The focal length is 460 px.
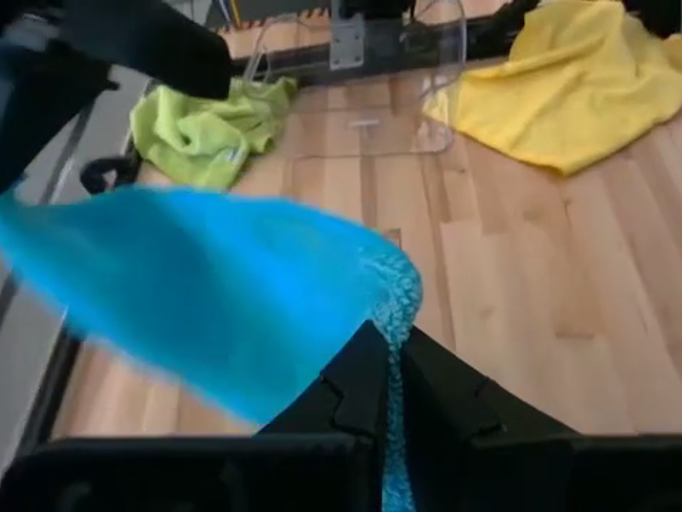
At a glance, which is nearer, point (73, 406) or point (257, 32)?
point (73, 406)

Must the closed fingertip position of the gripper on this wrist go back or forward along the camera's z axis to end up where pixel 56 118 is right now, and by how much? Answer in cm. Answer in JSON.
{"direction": "forward", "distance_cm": 10.7}

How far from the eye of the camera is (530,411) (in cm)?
6.4

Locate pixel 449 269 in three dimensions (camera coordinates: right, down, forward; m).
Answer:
(0.111, 0.014, 0.471)

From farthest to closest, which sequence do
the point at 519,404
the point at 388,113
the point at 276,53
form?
the point at 276,53
the point at 388,113
the point at 519,404

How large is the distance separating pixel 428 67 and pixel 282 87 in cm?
20.9

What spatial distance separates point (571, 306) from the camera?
425 mm

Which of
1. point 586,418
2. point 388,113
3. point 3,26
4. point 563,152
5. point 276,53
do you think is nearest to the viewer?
point 3,26

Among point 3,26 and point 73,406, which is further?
point 73,406

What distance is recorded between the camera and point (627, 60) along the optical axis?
1.816 feet

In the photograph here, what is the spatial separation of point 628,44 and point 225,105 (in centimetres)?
53.0

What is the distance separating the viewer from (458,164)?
54.4cm

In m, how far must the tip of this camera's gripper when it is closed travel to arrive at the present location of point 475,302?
0.358

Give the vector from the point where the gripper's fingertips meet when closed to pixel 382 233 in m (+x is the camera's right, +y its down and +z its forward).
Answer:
(0.035, -0.045, 0.403)

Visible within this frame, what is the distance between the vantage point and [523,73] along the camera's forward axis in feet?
1.940

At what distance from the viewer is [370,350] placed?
0.286ft

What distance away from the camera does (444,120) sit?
58.2cm

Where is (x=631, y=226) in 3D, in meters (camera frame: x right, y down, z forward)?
(0.292, -0.029, 0.457)

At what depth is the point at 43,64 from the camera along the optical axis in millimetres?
191

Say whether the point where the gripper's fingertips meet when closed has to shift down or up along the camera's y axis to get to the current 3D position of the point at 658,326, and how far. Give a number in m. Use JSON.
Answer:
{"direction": "down", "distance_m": 0.042}

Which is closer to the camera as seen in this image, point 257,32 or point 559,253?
point 559,253

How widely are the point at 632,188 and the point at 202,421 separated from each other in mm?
498

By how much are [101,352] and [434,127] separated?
46.8 cm

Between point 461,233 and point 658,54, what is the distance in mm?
348

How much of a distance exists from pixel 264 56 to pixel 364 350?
0.723 m

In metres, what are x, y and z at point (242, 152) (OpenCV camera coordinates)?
(-0.130, -0.136, 0.610)

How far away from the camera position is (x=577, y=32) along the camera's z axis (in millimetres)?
583
